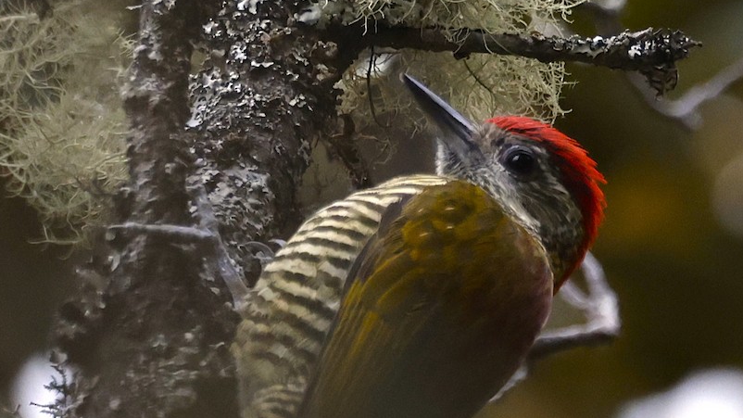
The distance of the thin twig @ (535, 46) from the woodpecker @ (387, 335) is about 0.09 meters.
